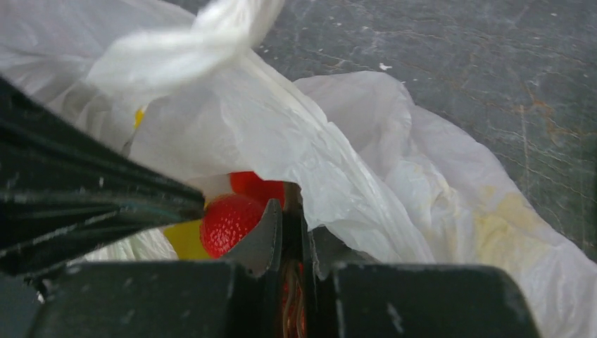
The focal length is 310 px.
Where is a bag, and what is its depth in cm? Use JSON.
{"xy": [411, 193], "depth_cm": 21.5}
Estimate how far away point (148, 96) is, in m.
0.138
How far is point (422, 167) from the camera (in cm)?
21.9
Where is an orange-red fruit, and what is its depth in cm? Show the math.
Pixel: (233, 211)
Edges: (201, 243), (250, 198)
Apparent span = sqrt((250 - 201)^2 + (243 - 198)^2) = 67 px
True span: about 3.4 cm
Distance from the camera = focal length * true span / apparent span = 310 * 3.4 / 67 = 15.7 cm
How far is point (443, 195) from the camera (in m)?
0.214
